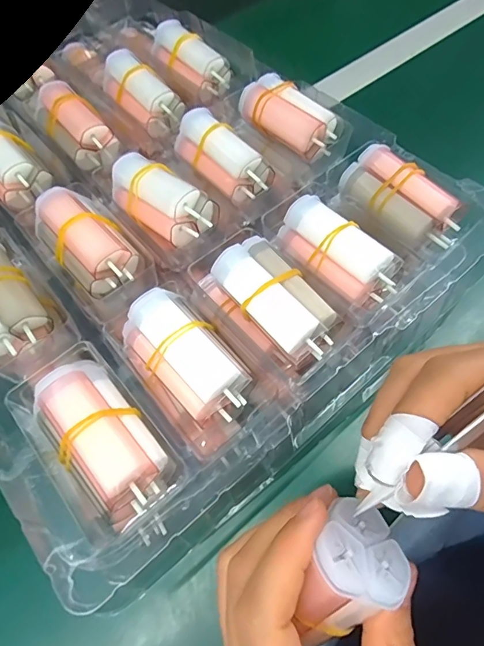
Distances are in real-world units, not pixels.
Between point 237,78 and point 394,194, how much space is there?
0.193 m

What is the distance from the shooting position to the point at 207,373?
0.197 meters

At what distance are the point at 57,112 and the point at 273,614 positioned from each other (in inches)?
11.98

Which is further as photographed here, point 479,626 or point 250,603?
point 479,626

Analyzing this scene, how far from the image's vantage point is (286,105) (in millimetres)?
273

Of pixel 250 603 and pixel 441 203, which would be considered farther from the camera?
pixel 441 203

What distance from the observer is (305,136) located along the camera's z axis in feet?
0.877

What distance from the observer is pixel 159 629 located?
0.744ft

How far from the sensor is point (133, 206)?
0.248m

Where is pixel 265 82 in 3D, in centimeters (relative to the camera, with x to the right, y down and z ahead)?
(1.6, -16.0, 28.4)

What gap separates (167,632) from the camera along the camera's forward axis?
0.226m

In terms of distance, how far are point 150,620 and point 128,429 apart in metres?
0.122

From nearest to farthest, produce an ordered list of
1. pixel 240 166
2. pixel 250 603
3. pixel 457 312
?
pixel 250 603 → pixel 240 166 → pixel 457 312

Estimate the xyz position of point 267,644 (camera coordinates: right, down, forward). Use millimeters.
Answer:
(8, 99, 131)

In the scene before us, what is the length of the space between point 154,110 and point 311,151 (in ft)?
0.367

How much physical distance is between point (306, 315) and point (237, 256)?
0.047 meters

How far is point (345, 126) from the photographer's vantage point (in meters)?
0.274

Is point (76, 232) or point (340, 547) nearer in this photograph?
point (340, 547)

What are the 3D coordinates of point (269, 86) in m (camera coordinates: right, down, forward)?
(0.019, -0.157, 0.283)

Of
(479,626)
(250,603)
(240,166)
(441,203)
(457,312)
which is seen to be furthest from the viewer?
(457,312)

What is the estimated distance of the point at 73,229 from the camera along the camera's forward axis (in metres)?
0.229

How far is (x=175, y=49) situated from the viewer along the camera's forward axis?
12.37 inches

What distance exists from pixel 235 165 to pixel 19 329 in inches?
5.91
